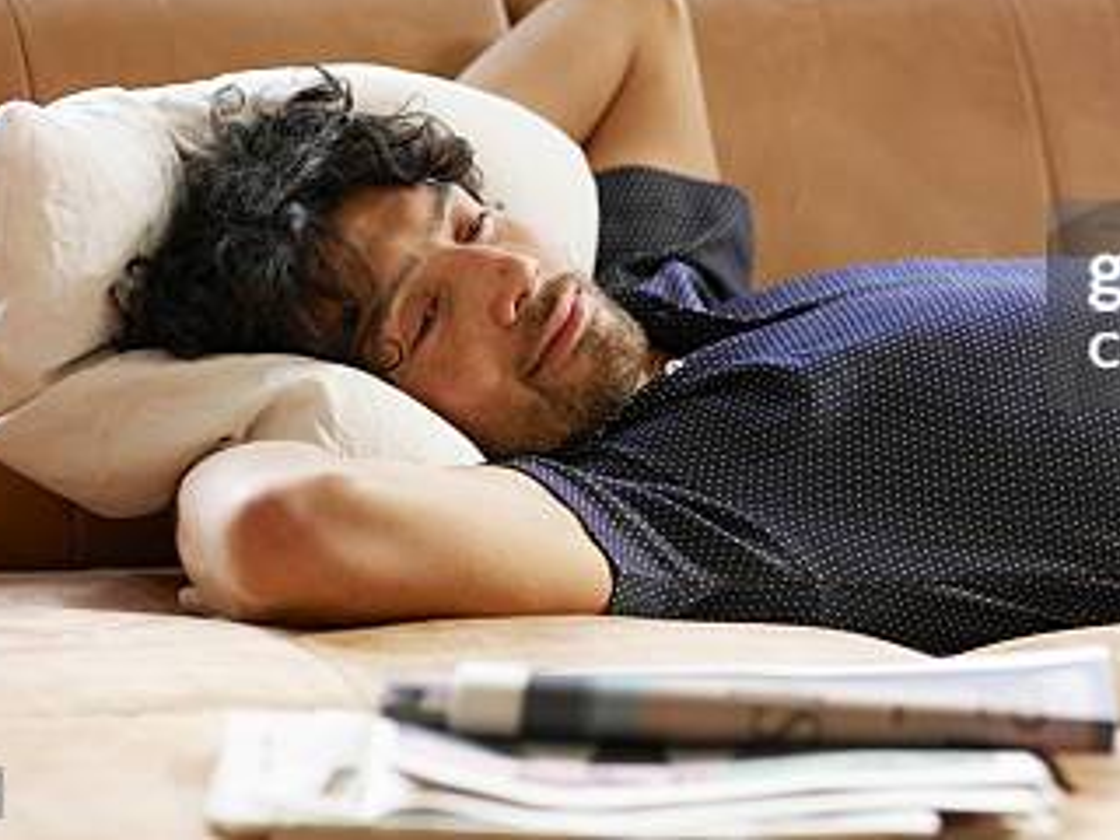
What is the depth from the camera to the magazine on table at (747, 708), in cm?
139.5
